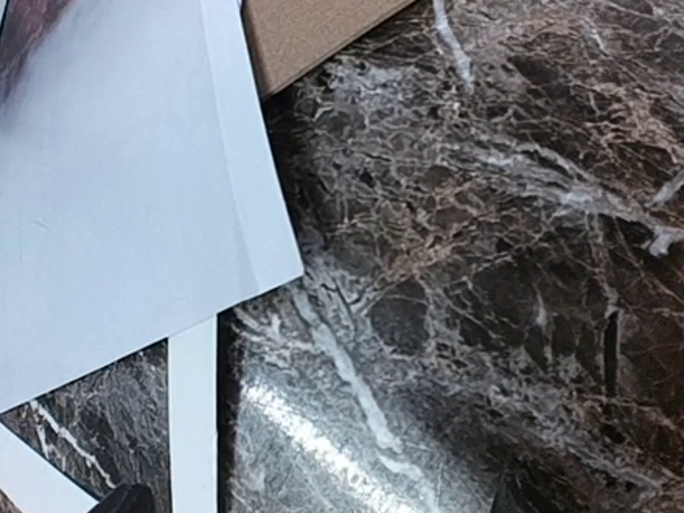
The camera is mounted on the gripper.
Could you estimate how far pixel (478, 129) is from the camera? Roughly 0.115 m
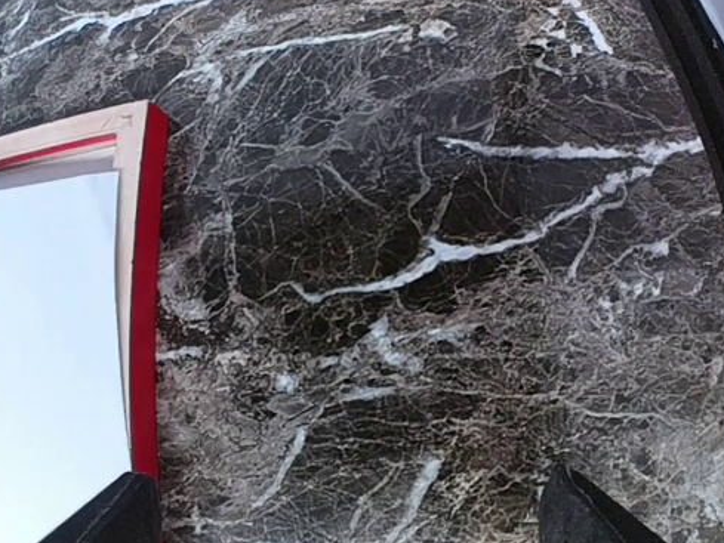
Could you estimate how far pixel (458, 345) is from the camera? Roughly 0.189 m
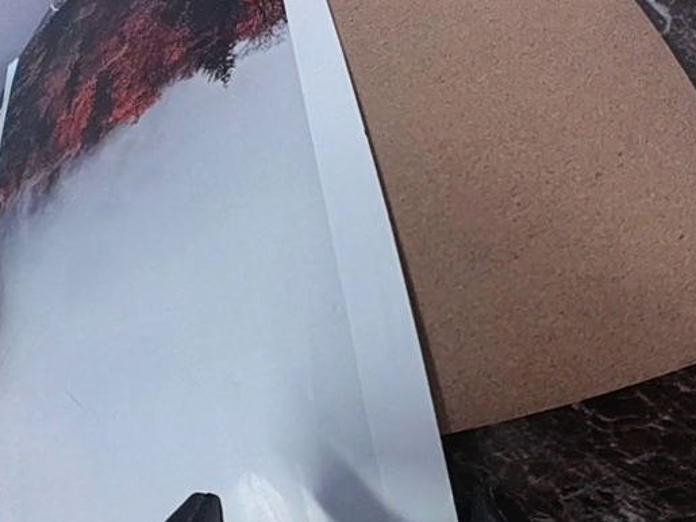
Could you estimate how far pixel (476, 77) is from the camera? Roughly 0.115 m
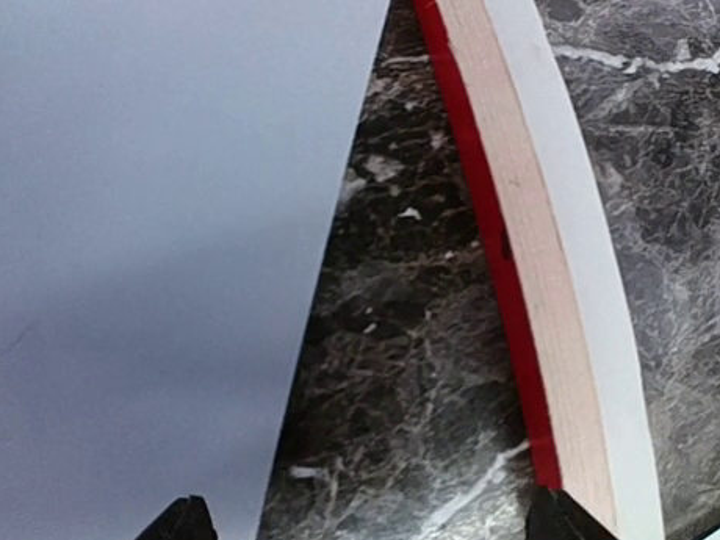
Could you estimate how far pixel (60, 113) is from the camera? Roughly 0.141 m
